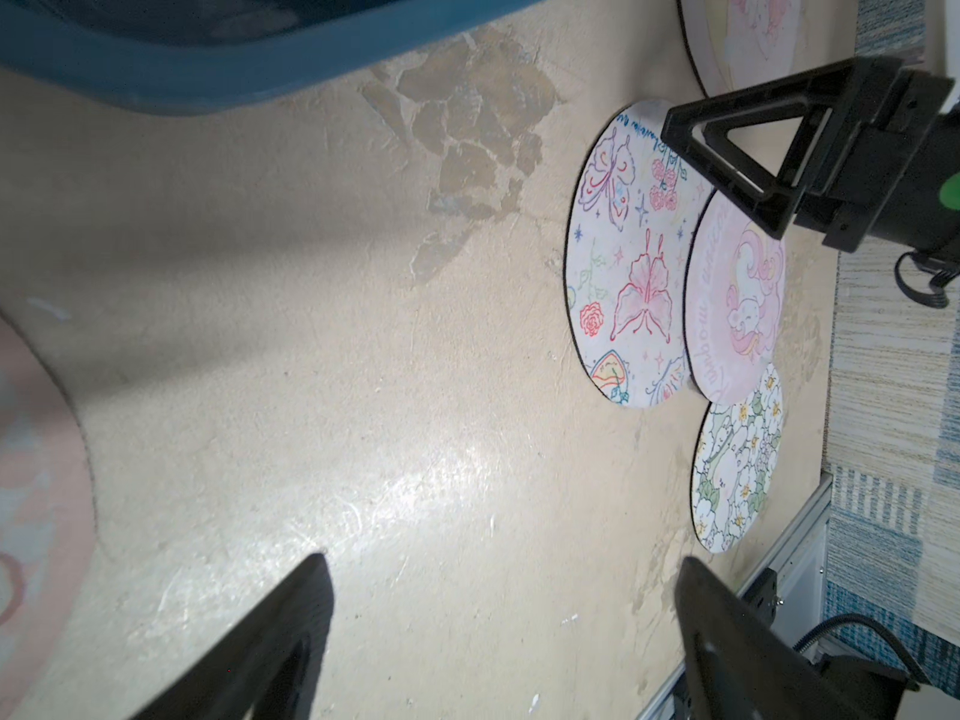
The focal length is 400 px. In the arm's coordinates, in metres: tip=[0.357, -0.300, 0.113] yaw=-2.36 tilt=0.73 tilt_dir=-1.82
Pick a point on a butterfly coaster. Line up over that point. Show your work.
Butterfly coaster: pixel (642, 196)
Going straight down, the gripper lands at: (385, 458)
Offset right in the picture: about 0.159 m
Offset up in the picture: about 0.120 m
Picture right, in the arm's axes = (cos(yaw), sin(yaw)) = (cos(-2.36), sin(-2.36)) = (-0.710, -0.704)
Picture up, in the arm's axes = (-sin(yaw), cos(yaw)) = (0.704, -0.710)
Move = offset right * picture right + offset up * picture up = 0.159 * (-0.710, -0.704) + 0.120 * (0.704, -0.710) = (-0.028, -0.197) m
New position = tip + move = (0.357, -0.300) + (-0.028, -0.197) = (0.329, -0.497) m
Length of the move = sqrt((-0.028)^2 + (-0.197)^2) = 0.199 m
Lined up before moving (within 0.02 m)? 0.199 >= 0.02, so no
